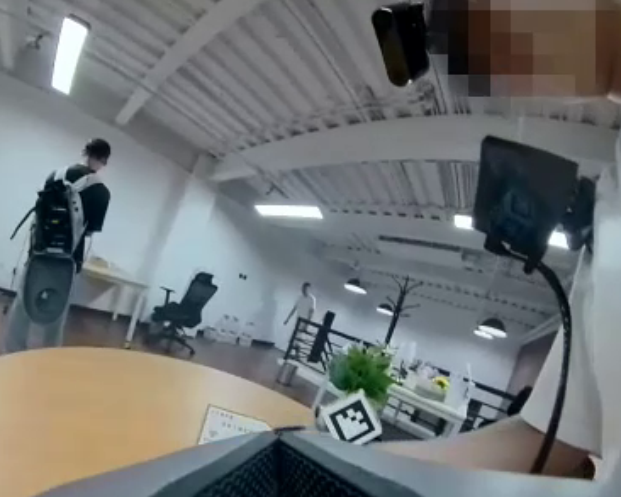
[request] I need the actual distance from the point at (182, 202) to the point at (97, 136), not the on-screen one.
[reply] It's about 1.60 metres.
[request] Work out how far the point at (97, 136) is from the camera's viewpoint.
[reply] Approximately 2.83 metres.
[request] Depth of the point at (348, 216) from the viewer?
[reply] The camera is 4.70 metres from the point at (348, 216).
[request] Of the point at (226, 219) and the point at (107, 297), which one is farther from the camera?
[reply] The more distant is the point at (226, 219).
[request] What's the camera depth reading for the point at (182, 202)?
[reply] Somewhere near 3.82 metres.
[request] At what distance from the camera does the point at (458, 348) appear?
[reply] It's roughly 4.44 metres from the lens.
